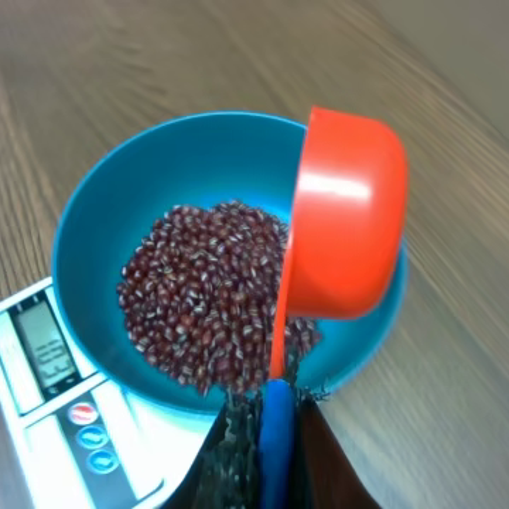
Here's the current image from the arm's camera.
Operator: How far forward until the jaws are level with the light blue bowl located at (218, 156)? (in inches) Leave out the unit.
Robot: 8.1
Operator: I need the distance between the fingertips and the white scale located at (108, 447). (in inches) Leave out the unit.
Robot: 7.6
Operator: Looking down the gripper's axis, how far ahead of the tips is the orange scoop located at (347, 225)? (in inches) Leave out the unit.
Robot: 1.4
Operator: Sideways move to line up with the orange scoop located at (347, 225), please. (in inches) Leave out the unit. Use signs: + is right.
Robot: 0.6
Operator: What's the planar correction from the current tool axis to the light blue bowl located at (218, 156)? (in inches) Leave out the unit. Count right and down as positive.
Robot: -1.6, -0.3
Operator: What's the image-vertical offset of the orange scoop located at (347, 225) from the gripper's line in the wrist camera? (in inches) Leave out the unit. Positive means down.
Robot: -1.1
